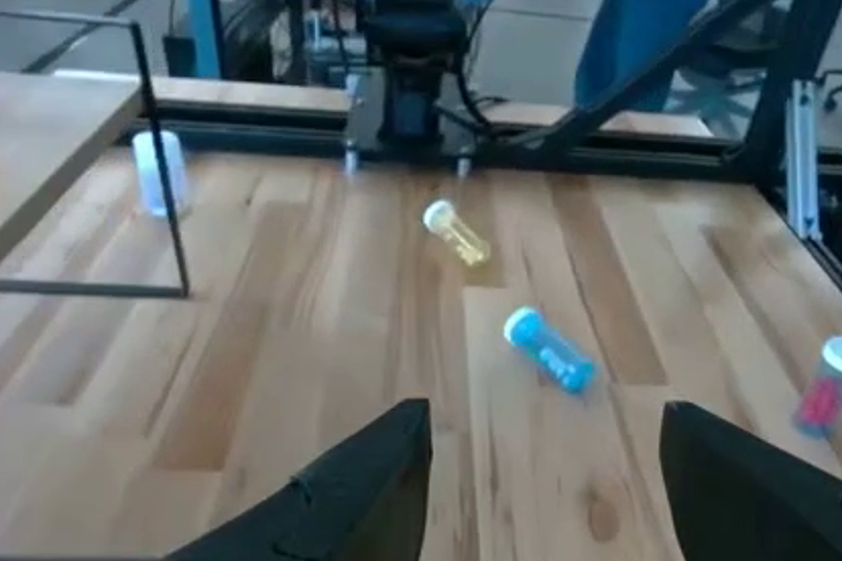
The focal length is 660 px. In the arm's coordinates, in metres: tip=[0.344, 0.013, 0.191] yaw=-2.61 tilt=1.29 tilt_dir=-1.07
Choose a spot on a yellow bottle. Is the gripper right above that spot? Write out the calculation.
Yellow bottle: pixel (442, 220)
Where the gripper would land: below the picture
Offset right in the picture ≈ -0.040 m
Offset up in the picture ≈ 0.402 m
Picture right, in the arm's axes = (cos(yaw), sin(yaw)) = (cos(-2.61), sin(-2.61)) = (-0.862, -0.507)
Picture up, in the arm's axes = (-sin(yaw), cos(yaw)) = (0.507, -0.862)
Move = offset right × picture right + offset up × picture up = -0.040 × (-0.862, -0.507) + 0.402 × (0.507, -0.862) = (0.238, -0.326) m
Target = tip + move = (0.344, 0.013) + (0.238, -0.326) = (0.582, -0.313) m
Length of the move = √(0.238² + (-0.326)²) = 0.404 m
Lined up (within 0.02 m)? 0.404 ≥ 0.02, so no
